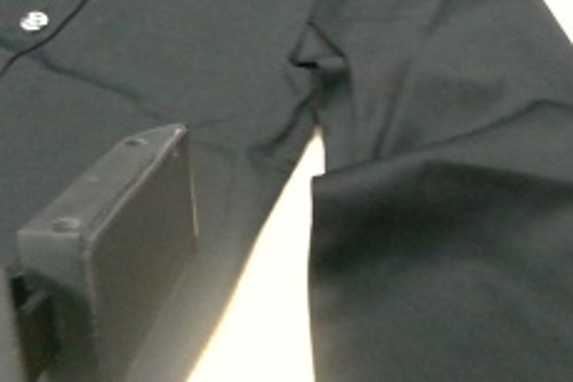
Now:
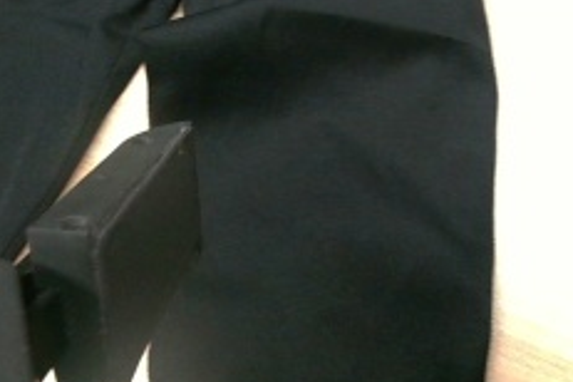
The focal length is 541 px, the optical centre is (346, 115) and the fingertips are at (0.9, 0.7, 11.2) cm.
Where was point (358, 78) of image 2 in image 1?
[505, 227]
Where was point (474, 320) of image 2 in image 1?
out of view
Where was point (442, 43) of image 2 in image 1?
out of view
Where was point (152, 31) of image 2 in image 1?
[317, 183]
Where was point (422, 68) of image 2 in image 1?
[568, 219]
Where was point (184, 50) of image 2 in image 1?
[347, 203]
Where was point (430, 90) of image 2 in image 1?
out of view
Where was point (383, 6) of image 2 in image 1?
[529, 156]
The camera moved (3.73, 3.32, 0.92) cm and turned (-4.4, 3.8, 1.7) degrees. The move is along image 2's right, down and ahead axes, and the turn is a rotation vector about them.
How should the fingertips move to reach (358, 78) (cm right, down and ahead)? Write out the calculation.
Match in image 1: (505, 227)
Lens distortion: small
Without the rotation = (505, 227) rotated by (4.4, -3.8, -1.7) degrees = (468, 179)
Shift in x = 468 - 358 = 110 px
Pixels from centre = 468 - 346 = 122 px
Depth = (focal length · move right - pixels from centre · move ahead) / shift = (541 · 3.73 - 122 · 0.92) / 110 = (2017.93 - 112.24) / 110 = 1905.69 / 110 = 17.3 cm
Right of the camera = (x - centre x) · depth / focal length = (358 - 346) · 17.3 / 541 = 0.4 cm
Down from the camera = (y - centre y) · depth / focal length = (78 - 115) · 17.3 / 541 = -1.2 cm
Offset = (right, down, depth) - fingertips = (0.4, -1.2, 17.3) - (0.9, 0.7, 11.2) = (-0.5, -1.9, 6.1) cm
If I closed now, would that point be between the fingertips? no
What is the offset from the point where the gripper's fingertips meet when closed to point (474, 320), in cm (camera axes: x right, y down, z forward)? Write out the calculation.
Match in image 1: out of view, so can't triangulate
Depth by eye ≈ 14.2 cm
Right of the camera = (x - centre x) · depth / focal length = (474 - 346) · 14.2 / 541 = 3.4 cm
Down from the camera = (y - centre y) · depth / focal length = (320 - 115) · 14.2 / 541 = 5.4 cm
Offset = (right, down, depth) - fingertips = (3.4, 5.4, 14.2) - (0.9, 0.7, 11.2) = (2.5, 4.7, 3.0) cm
If I closed now, would that point be between the fingertips? no
